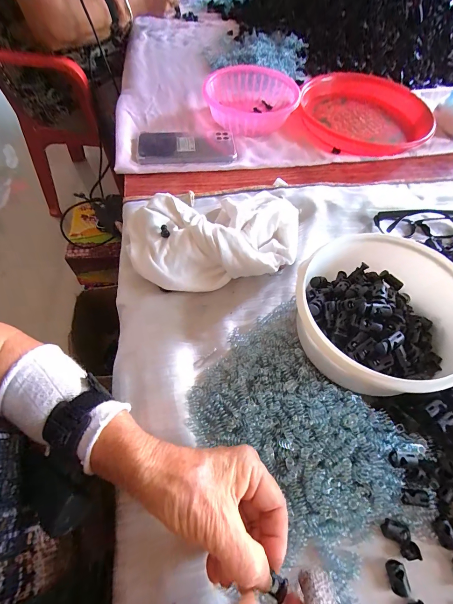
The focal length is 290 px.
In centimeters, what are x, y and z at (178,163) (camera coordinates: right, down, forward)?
(-8.5, -24.5, 51.1)

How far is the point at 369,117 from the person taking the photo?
569 millimetres

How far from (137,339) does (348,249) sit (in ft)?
0.84

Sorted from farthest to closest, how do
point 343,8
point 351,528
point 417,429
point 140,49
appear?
point 140,49 → point 343,8 → point 417,429 → point 351,528

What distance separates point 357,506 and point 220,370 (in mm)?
166

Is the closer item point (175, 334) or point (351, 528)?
point (351, 528)

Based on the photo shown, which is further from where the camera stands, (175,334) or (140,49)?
(140,49)

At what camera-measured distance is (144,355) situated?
314 millimetres

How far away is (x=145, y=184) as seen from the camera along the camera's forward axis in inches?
19.67

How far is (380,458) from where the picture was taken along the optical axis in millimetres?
246

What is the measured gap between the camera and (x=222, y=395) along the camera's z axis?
0.941 ft

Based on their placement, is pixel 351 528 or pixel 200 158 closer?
pixel 351 528

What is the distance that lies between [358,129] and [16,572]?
2.513 feet

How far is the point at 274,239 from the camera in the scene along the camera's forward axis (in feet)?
1.17

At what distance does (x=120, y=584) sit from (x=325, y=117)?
2.468ft

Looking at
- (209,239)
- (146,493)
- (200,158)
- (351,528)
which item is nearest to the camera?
(146,493)

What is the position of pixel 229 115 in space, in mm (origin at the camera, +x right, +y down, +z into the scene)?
(5, -342, 527)

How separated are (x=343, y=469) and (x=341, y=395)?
6.3 centimetres

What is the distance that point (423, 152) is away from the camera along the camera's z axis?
0.54 meters

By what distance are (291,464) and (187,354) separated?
146mm

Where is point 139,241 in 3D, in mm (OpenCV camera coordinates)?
(-110, -77, 367)

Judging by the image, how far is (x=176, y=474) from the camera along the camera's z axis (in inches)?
7.65

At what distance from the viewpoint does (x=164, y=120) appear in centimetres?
63.3
